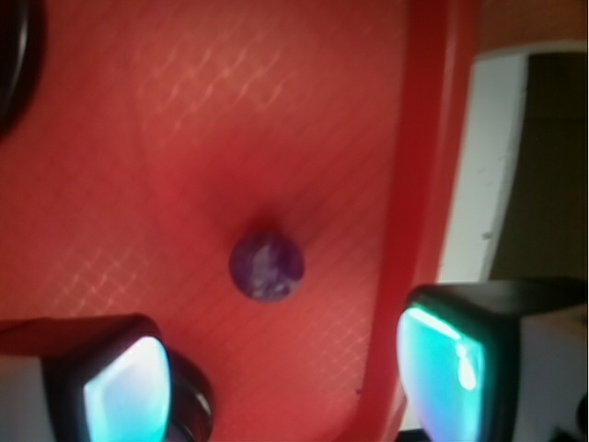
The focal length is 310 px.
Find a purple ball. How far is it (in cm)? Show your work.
Position in the image: (267, 264)
Edges: (241, 291), (291, 241)
Apparent size = √((291 − 241)² + (291 − 241)²) = 71 px
Real size ≈ 2.5 cm
Depth = focal length × real size / apparent size = 310 × 2.5 / 71 = 10.9 cm
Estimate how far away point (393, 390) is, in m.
0.143
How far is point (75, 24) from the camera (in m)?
0.098
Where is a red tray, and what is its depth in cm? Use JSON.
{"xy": [185, 123], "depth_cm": 11.2}
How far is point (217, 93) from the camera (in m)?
0.110
